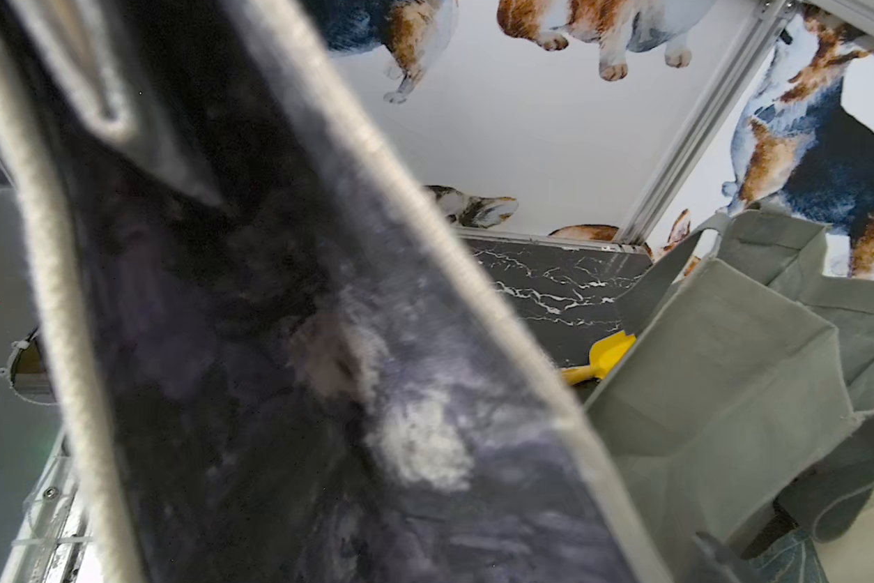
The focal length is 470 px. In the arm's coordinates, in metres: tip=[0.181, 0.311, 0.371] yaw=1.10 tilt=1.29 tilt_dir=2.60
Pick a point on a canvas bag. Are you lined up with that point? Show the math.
Canvas bag: at (772, 347)
Where the gripper would land if lowered straight down: below the picture
Offset right in the picture ≈ 0.259 m
Offset up in the picture ≈ 0.187 m
Picture right, in the arm's axes = (cos(yaw), sin(yaw)) = (cos(1.10), sin(1.10)) = (0.454, 0.891)
Picture up, in the arm's axes = (-sin(yaw), cos(yaw)) = (-0.891, 0.454)
Move = offset right * picture right + offset up * picture up = 0.259 * (0.454, 0.891) + 0.187 * (-0.891, 0.454) = (-0.049, 0.316) m
Target = tip + move = (0.181, 0.311) + (-0.049, 0.316) = (0.132, 0.627) m
Distance to move = sqrt((-0.049)^2 + 0.316^2) = 0.320 m
Lined up (within 0.02 m)? 0.320 >= 0.02, so no
